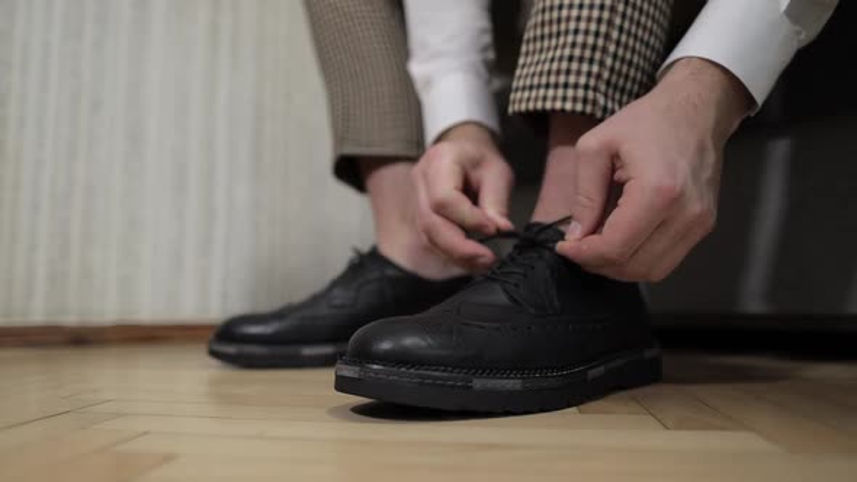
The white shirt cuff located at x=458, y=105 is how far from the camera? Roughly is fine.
102 centimeters
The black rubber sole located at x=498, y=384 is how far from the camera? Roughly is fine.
74 centimeters
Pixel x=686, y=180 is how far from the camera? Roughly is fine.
72 centimeters
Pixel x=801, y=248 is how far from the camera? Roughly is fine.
118 centimeters
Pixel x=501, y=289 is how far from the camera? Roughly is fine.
81 centimeters
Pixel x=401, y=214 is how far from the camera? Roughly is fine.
113 centimeters
